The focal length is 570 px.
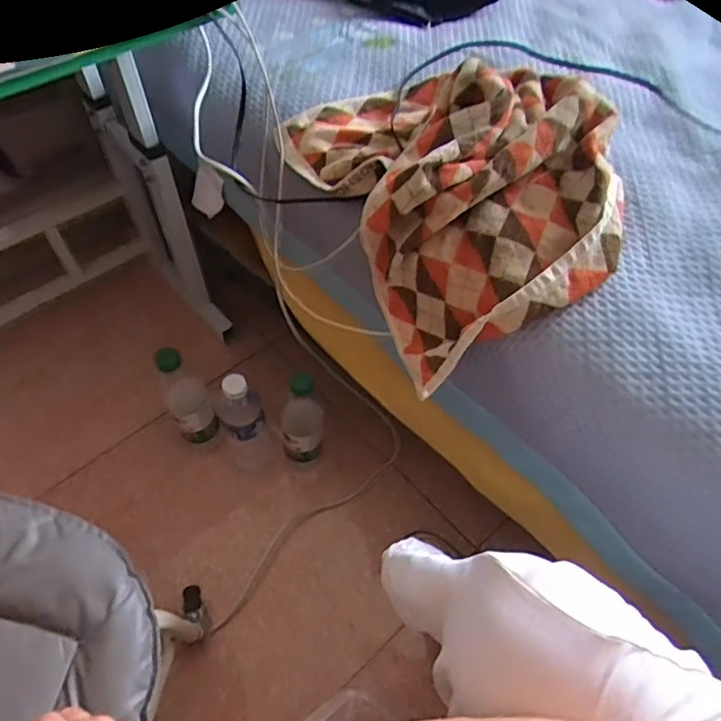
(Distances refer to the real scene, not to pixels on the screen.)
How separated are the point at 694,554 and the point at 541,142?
0.404 metres

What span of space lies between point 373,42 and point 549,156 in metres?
0.325

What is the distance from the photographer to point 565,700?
0.298 metres

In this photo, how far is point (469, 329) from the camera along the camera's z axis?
51.9cm

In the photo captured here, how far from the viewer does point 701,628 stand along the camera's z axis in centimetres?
52.9

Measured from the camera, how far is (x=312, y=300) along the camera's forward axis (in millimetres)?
777

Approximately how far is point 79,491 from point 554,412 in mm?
730

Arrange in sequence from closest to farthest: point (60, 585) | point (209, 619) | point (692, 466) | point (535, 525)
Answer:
point (692, 466) → point (60, 585) → point (535, 525) → point (209, 619)

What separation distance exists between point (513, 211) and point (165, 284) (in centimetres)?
72.3

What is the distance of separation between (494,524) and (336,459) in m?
0.265

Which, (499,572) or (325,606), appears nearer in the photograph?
(499,572)

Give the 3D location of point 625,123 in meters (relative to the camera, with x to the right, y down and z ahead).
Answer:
(0.315, -0.281, 0.672)

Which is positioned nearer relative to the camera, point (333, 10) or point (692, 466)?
point (692, 466)

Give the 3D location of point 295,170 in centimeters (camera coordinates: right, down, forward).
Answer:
(-7.4, -21.7, 64.6)

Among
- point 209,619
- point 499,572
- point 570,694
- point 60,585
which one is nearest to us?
point 570,694

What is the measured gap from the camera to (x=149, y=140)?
29.06 inches

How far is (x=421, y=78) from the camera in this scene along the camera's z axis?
690mm

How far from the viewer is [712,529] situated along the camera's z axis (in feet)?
1.566

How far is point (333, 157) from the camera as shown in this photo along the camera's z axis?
0.630 meters

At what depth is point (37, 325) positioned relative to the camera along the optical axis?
3.462ft

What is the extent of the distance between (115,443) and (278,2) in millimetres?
723

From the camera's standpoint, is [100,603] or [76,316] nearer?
[100,603]

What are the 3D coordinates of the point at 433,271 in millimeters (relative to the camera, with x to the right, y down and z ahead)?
(73, -90, 570)
